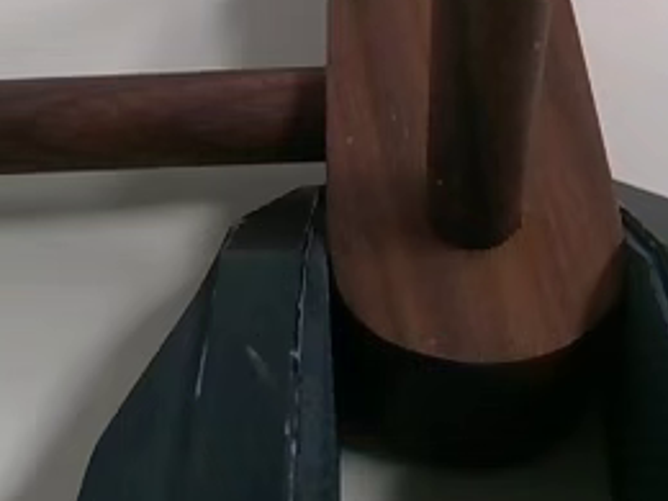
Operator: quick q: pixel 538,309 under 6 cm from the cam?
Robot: no
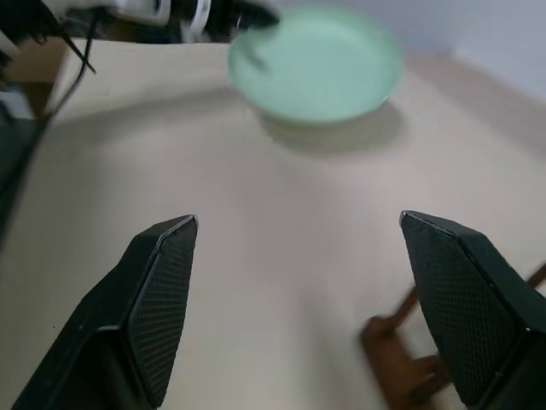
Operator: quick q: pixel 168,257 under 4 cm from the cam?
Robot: no
